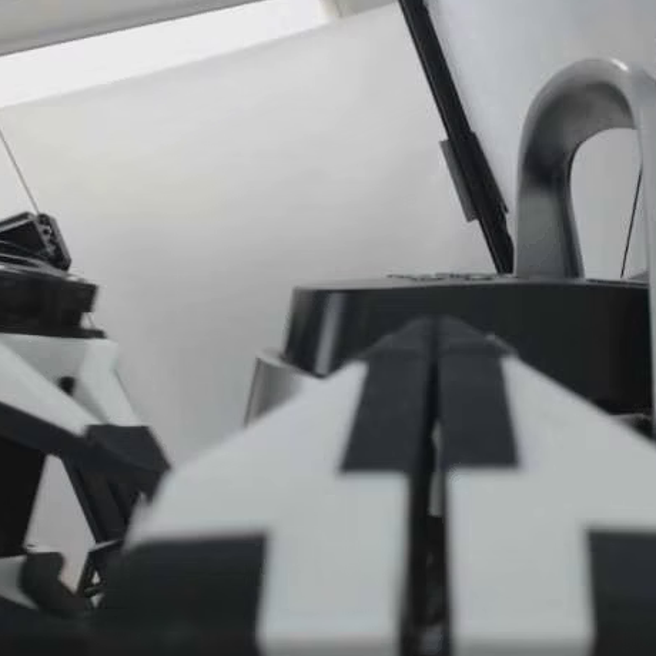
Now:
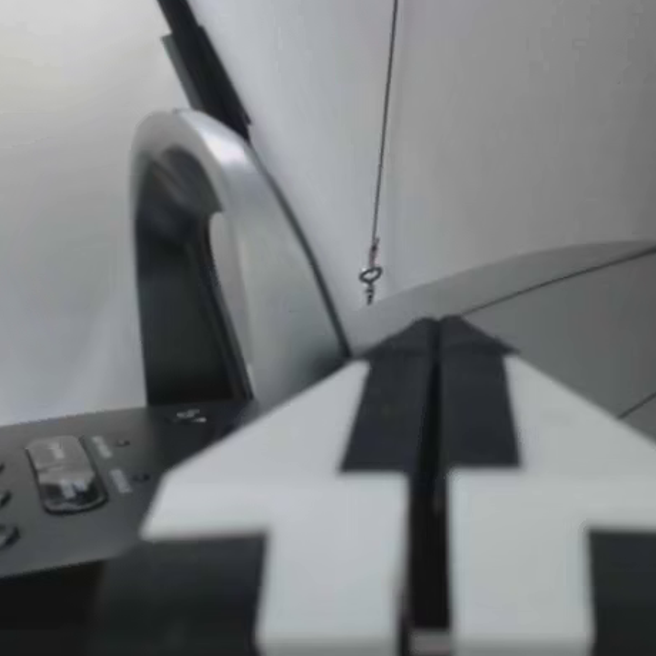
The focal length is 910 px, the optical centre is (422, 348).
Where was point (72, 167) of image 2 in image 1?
[351, 255]
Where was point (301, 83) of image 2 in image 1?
hidden
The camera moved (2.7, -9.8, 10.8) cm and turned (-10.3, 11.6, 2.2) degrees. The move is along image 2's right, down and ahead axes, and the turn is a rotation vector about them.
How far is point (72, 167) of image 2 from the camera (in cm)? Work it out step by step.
Match in image 1: (351, 255)
Lens distortion: small
Corrected for the turn = (351, 255) rotated by (10.3, -11.6, -2.2) degrees = (146, 84)
Parallax in y = 84 - 167 = -83 px
Pixels from centre = 84 - 348 = -264 px
Depth = (focal length * move down - pixels from centre * move ahead) / parallax = (910 * (-9.8) - (-264) * 10.8) / (-83) = (-8918 - (-2851.2)) / (-83) = -6066.8 / (-83) = 73.1 cm
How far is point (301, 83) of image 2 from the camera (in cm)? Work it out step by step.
Match in image 1: hidden, so can't triangulate
Estimated depth ~ 61.2 cm
